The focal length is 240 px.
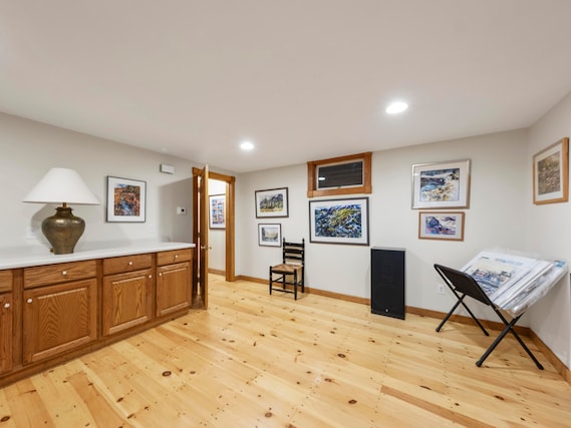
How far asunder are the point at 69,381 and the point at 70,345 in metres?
0.33

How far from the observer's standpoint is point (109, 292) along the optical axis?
2.26 metres

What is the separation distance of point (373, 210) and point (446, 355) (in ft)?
6.05

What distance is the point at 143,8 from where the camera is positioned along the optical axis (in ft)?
3.49

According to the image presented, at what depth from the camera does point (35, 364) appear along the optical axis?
181 cm

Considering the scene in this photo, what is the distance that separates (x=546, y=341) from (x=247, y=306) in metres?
3.17

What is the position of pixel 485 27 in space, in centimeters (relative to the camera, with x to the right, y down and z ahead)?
(102, -96, 128)

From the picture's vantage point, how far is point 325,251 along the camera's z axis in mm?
3914

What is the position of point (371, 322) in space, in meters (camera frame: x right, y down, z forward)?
(1.06, 1.35, 3.00)

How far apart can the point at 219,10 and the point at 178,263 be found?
266 centimetres

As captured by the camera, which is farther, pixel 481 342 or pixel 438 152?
pixel 438 152

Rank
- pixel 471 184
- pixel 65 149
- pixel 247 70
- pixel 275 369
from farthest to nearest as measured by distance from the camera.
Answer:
pixel 471 184, pixel 65 149, pixel 275 369, pixel 247 70

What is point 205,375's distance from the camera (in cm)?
191

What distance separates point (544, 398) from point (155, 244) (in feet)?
12.9

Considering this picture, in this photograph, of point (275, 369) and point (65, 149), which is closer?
point (275, 369)

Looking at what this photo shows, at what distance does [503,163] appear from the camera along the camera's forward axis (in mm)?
2805

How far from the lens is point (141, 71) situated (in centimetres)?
153

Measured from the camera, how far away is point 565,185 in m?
2.00

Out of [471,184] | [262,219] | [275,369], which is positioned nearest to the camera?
[275,369]

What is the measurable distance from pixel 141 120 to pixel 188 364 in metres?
2.34

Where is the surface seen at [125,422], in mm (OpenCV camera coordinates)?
(-1011, 1317, 1428)

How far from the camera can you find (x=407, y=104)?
2099mm

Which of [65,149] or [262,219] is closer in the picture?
[65,149]
